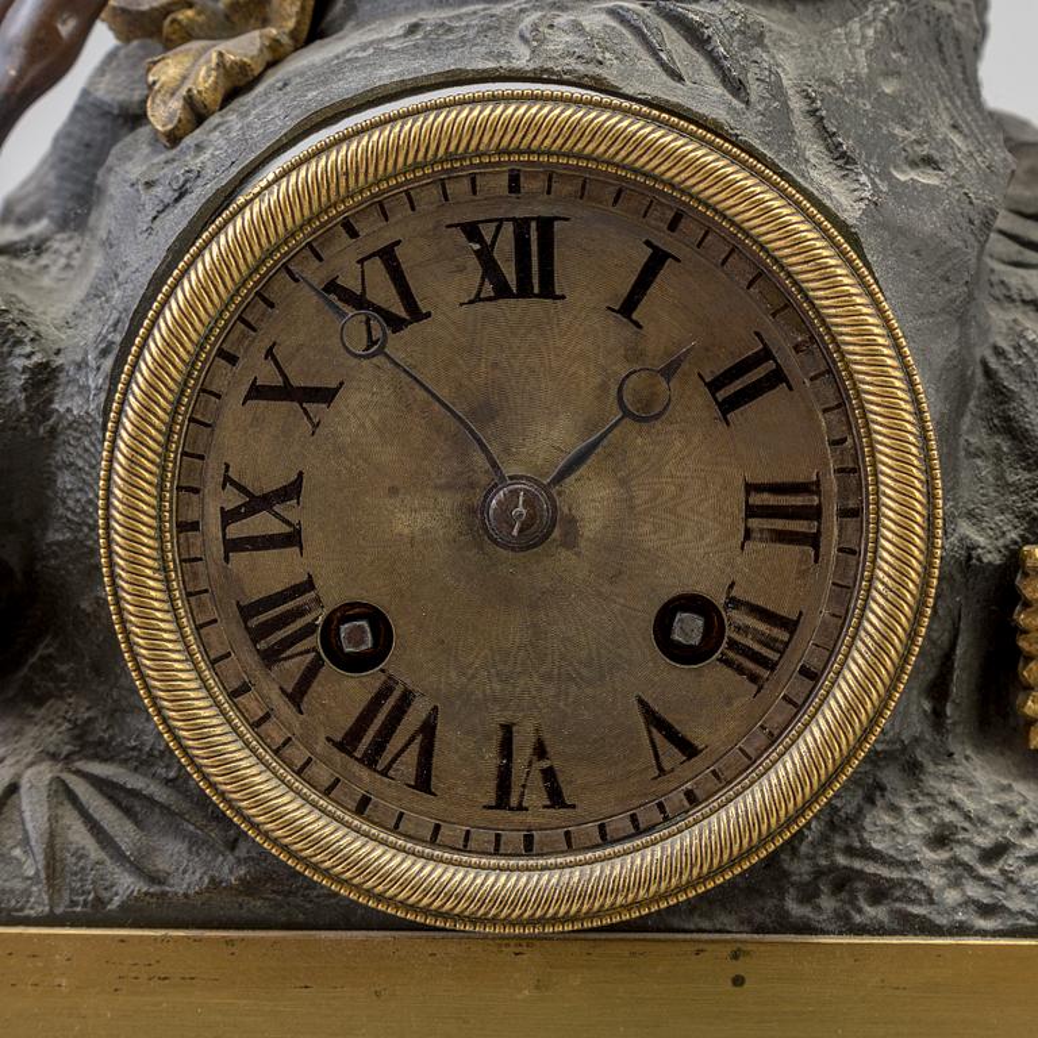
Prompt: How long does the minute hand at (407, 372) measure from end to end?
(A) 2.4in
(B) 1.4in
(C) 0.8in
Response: (B)

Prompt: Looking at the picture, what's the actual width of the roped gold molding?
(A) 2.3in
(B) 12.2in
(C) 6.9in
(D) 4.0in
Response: (D)

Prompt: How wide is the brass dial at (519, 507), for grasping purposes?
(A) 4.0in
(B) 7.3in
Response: (A)

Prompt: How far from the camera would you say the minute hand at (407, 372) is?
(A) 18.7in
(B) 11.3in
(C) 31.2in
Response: (B)

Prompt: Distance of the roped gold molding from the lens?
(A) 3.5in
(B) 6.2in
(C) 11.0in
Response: (C)

